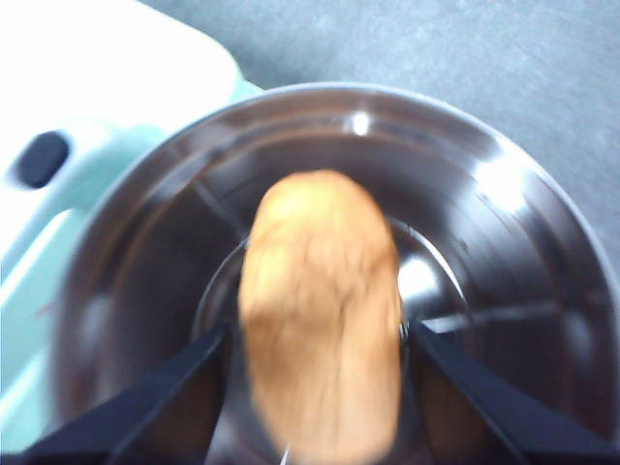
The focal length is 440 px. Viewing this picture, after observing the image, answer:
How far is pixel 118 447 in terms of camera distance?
0.223 feet

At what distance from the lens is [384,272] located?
0.419 ft

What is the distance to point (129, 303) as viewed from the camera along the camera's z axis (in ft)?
0.47

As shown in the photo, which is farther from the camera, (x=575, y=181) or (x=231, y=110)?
(x=575, y=181)

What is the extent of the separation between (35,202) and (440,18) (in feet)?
0.88

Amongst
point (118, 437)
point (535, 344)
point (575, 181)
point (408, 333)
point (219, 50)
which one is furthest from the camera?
point (575, 181)

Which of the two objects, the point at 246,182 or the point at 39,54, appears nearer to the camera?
the point at 246,182

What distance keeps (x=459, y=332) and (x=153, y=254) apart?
114mm

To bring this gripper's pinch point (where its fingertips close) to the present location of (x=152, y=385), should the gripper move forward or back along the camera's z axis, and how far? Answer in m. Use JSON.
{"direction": "back", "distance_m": 0.036}

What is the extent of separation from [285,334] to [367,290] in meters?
0.03

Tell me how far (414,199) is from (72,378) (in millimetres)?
117

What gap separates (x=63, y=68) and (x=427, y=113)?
0.17 meters

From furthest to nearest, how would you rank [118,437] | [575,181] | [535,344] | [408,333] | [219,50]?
[575,181], [219,50], [535,344], [408,333], [118,437]

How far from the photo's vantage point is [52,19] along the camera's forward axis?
203 mm

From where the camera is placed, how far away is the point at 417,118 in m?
0.13

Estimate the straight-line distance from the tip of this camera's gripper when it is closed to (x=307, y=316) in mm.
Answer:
7

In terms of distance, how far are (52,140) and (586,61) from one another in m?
0.31

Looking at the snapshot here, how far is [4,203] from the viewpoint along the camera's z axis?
144mm

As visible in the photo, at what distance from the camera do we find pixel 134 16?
201 mm

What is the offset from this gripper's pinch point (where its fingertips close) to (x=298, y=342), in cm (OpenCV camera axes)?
(-0.6, 0.2, 0.0)

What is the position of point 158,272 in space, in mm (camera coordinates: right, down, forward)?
(-53, 14, 147)

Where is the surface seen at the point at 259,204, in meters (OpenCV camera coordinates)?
(-0.020, -0.009, 0.149)

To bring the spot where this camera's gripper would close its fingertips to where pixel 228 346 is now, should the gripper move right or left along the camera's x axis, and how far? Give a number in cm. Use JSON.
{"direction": "left", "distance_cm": 2.5}

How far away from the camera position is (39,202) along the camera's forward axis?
0.475 feet

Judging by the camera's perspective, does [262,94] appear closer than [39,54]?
Yes

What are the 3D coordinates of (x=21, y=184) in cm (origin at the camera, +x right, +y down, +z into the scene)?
(-9.8, -1.5, 14.5)

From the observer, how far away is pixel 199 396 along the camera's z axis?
0.10 meters
